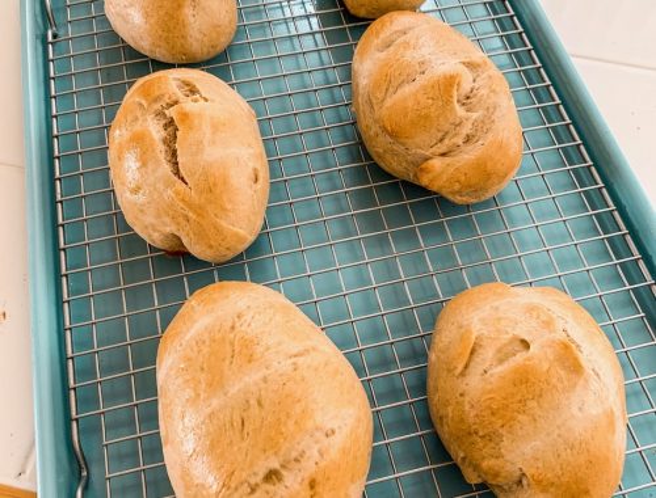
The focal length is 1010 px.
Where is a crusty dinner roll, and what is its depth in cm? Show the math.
Position in the image: (189, 164)
Opposite edges: (156, 72), (222, 260)
Size in pixels = √((222 - 156)² + (260 - 72)²) = 199 px
Actual size ≈ 9.6 cm
Distance = focal length · actual size / size in pixels = 1010 · 9.6 / 199 = 48.7 cm
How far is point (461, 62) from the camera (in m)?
0.51
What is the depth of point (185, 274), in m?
0.52
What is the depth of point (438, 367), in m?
0.47
